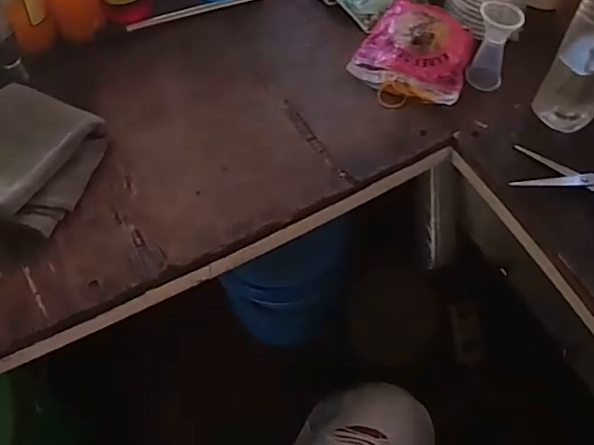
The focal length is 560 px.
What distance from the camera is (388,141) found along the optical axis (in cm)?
50.8

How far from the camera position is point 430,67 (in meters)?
0.527

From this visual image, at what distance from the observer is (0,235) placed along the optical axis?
1.504 ft

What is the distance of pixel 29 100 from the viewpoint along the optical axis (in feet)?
1.654

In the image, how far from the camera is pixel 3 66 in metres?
0.560

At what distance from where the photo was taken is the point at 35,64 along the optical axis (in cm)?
58.6

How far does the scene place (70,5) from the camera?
561mm

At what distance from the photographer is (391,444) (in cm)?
52.0
